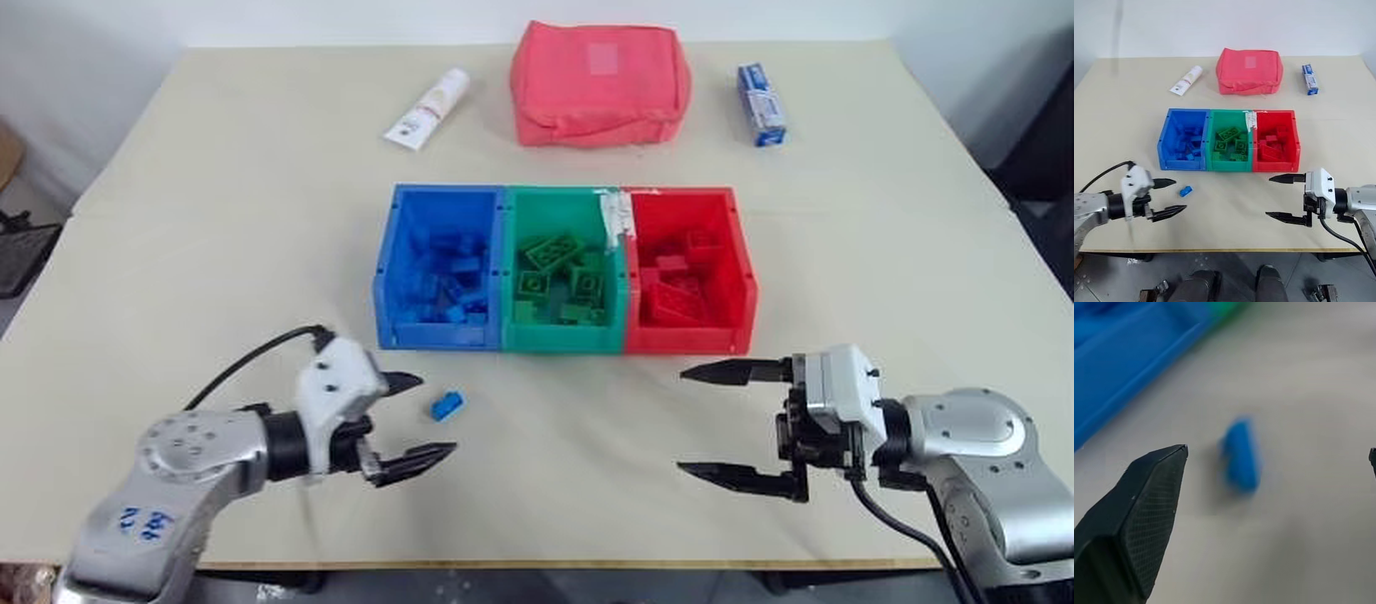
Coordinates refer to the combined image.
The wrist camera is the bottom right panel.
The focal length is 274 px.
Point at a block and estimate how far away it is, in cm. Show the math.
Pixel: (1240, 454)
Opposite edges: (1234, 422), (1245, 493)
Apparent span = √((1245 − 1234)² + (493 − 422)²) = 72 px
Physical span ≈ 3.7 cm
Depth = focal length × physical span ÷ apparent span = 274 × 3.7 ÷ 72 = 14.1 cm
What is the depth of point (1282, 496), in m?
0.125
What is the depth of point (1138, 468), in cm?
7.2
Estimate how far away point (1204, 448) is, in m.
0.139
